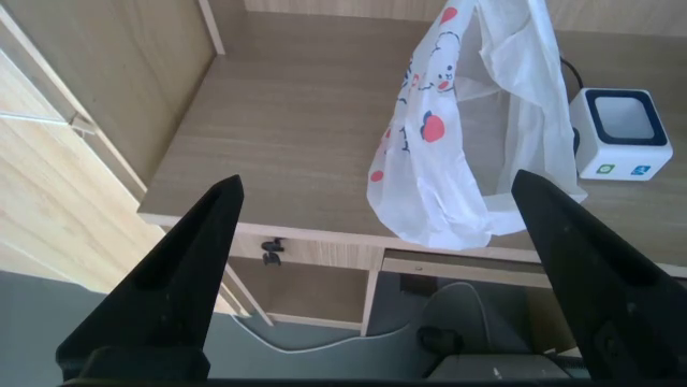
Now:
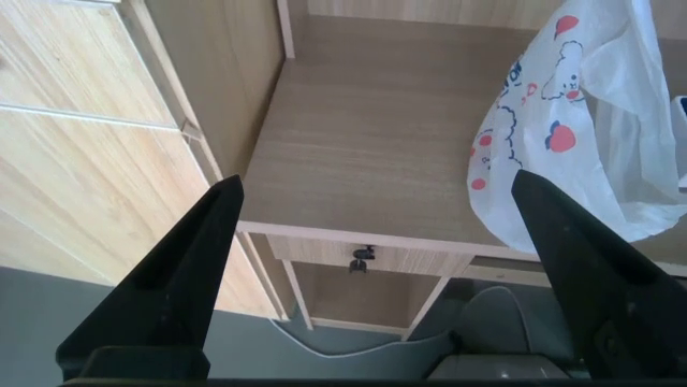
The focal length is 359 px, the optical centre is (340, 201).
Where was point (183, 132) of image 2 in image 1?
[72, 126]
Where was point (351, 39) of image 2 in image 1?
[285, 35]
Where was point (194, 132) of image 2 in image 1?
[88, 126]
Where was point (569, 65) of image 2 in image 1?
[445, 55]
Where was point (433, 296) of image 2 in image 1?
[369, 290]
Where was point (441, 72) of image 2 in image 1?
[369, 67]
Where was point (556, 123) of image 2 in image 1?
[428, 113]
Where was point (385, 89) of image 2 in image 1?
[310, 84]
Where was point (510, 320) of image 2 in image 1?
[470, 316]
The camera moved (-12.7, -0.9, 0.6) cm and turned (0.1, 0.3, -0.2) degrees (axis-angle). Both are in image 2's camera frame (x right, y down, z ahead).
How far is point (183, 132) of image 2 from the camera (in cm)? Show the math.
In image 1: (72, 126)
Lens distortion: small
With the camera's turn undone = (72, 126) rotated by (-0.1, -0.3, 0.2) degrees = (69, 125)
Disparity in x = 69 − 183 = -114 px
Pixels from centre = 69 − 340 = -271 px
Depth = (focal length × move right − pixels from centre × move ahead) ÷ disparity = (359 × (-12.7) − (-271) × 0.6) ÷ (-114) = (-4559.3 − (-162.6)) ÷ (-114) = -4396.7 ÷ (-114) = 38.6 cm
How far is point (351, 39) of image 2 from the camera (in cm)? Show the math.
In image 1: (285, 35)
Lens distortion: small
With the camera's turn undone = (285, 35) rotated by (-0.1, -0.3, 0.2) degrees = (284, 35)
Disparity in x = 284 − 351 = -67 px
Pixels from centre = 284 − 340 = -56 px
Depth = (focal length × move right − pixels from centre × move ahead) ÷ disparity = (359 × (-12.7) − (-56) × 0.6) ÷ (-67) = (-4559.3 − (-33.6)) ÷ (-67) = -4525.7 ÷ (-67) = 67.5 cm
